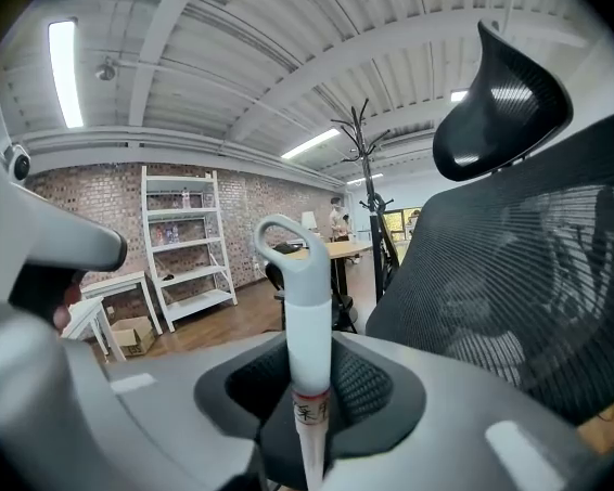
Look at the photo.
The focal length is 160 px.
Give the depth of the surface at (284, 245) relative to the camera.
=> 5.2 feet
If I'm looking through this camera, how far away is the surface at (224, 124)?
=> 7.4 feet
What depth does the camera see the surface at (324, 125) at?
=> 9.3 feet
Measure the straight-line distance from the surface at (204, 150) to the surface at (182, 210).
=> 4.1 feet
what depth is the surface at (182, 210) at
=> 5.7 feet
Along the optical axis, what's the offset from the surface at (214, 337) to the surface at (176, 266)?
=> 2.2 feet
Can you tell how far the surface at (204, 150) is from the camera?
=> 7.3 feet
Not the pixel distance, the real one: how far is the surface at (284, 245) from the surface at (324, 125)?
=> 9.1 feet
